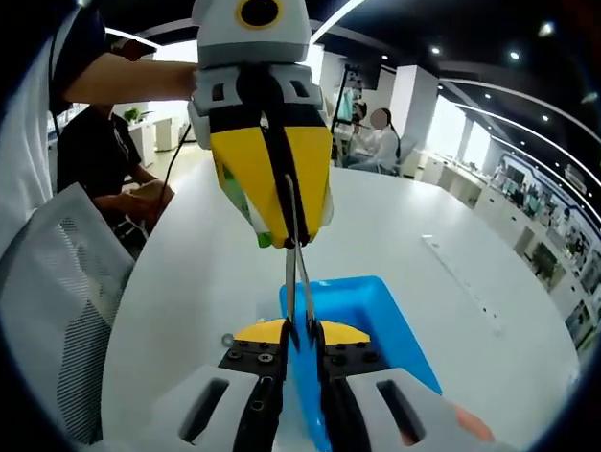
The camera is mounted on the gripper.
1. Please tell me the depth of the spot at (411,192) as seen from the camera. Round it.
The distance from the camera to the spot at (411,192) is 28 inches.
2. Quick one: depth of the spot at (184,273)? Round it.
From the lens, the spot at (184,273) is about 10 inches away.
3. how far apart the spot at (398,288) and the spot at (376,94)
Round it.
The direct distance between the spot at (398,288) and the spot at (376,94) works out to 173 inches.
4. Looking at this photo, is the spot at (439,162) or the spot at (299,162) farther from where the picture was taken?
When the spot at (439,162) and the spot at (299,162) are compared by camera distance, the farther is the spot at (439,162).
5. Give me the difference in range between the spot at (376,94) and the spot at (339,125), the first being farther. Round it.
Along the depth axis, the spot at (376,94) lies beyond the spot at (339,125) by 54 inches.
